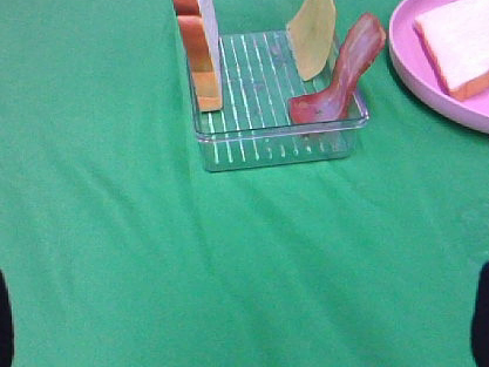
Measured at the fingertips, my distance to the tray at (245, 135) is 32 cm.
